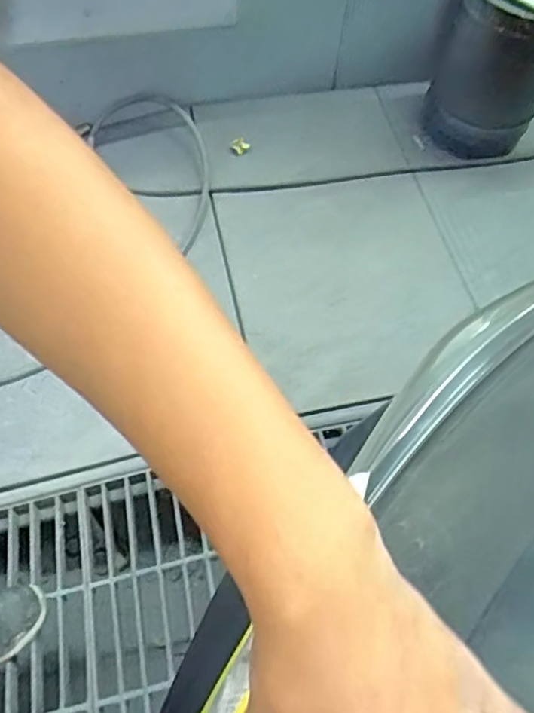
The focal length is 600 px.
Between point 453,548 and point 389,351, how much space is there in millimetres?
970

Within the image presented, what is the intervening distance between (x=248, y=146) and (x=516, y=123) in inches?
24.47

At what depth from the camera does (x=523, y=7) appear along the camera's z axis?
1.26 meters

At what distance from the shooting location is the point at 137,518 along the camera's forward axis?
1.13 metres

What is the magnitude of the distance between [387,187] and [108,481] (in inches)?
36.48

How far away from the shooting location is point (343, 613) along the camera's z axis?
21.6 centimetres

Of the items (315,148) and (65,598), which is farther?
(315,148)

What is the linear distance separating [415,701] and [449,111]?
4.751ft

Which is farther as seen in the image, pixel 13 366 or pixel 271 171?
pixel 271 171

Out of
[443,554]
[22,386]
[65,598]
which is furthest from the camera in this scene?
[22,386]

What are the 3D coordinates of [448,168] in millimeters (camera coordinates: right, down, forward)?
(452, -470, 1473)

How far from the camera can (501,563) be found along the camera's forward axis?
30.8 cm

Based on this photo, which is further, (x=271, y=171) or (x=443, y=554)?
(x=271, y=171)

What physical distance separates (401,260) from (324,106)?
1.640 ft

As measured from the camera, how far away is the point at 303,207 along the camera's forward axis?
4.576 feet

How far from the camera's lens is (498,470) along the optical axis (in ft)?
1.05

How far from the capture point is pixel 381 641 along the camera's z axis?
22.4 cm

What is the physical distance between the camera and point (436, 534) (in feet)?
1.04

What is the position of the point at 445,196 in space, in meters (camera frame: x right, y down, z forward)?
(0.461, -0.415, 1.532)

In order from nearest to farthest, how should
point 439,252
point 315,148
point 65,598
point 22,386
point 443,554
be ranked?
point 443,554 < point 65,598 < point 22,386 < point 439,252 < point 315,148

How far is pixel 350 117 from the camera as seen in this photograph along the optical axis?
1514 millimetres

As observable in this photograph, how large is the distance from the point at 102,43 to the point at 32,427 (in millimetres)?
910

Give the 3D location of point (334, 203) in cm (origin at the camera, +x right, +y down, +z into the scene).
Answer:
(15.8, -36.1, 139.6)
